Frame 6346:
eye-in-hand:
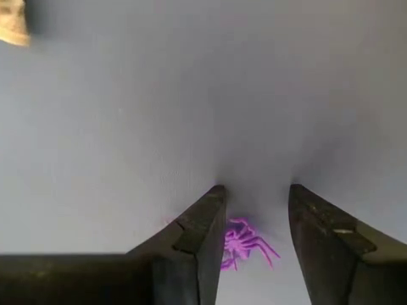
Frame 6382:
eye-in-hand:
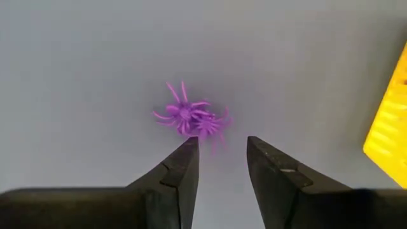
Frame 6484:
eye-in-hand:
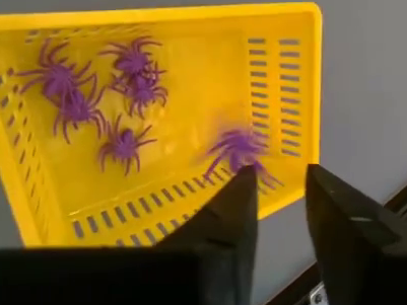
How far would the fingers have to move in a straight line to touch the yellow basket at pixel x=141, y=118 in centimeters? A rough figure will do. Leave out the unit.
11
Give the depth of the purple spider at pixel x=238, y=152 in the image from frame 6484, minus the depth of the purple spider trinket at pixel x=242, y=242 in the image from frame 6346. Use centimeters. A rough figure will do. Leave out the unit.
12
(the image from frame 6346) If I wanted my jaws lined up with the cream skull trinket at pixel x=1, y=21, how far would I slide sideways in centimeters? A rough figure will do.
left: 8
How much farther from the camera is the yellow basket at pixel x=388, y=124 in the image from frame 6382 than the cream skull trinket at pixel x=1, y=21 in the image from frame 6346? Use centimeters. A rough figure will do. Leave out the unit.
5
